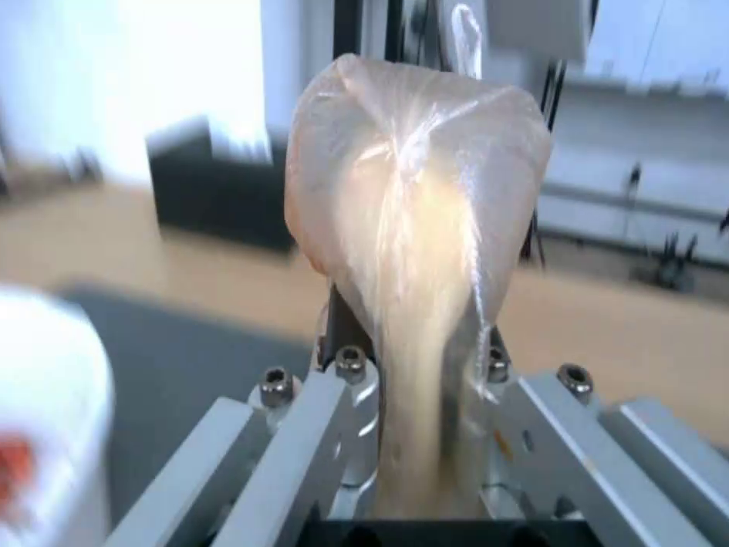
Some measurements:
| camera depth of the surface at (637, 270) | 2.42 m |
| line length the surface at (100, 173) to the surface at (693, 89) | 3.01 m |
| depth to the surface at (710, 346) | 0.42 m |
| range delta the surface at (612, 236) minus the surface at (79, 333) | 2.47 m |
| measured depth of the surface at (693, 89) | 2.25 m |
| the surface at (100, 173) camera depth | 0.60 m |
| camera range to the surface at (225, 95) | 0.59 m |
